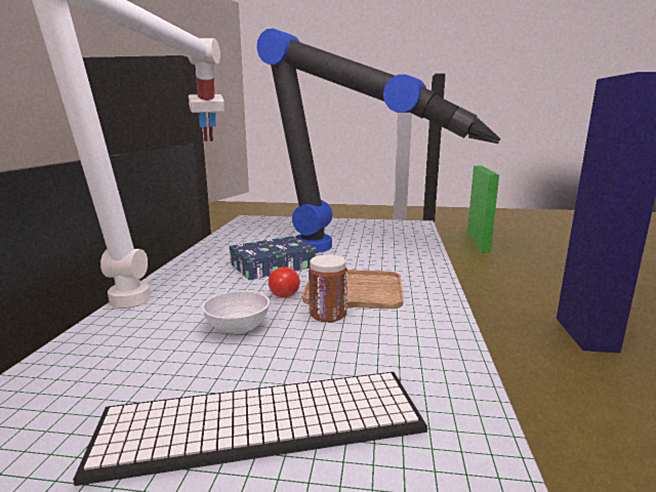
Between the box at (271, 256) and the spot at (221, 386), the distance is 49 centimetres.
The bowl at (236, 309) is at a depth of 91 centimetres.
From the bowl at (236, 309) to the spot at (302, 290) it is 20 centimetres.
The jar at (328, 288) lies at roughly 86 centimetres from the camera.
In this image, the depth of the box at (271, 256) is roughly 113 centimetres.
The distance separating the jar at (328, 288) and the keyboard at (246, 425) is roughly 34 centimetres.
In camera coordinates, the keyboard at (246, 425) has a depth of 57 centimetres.
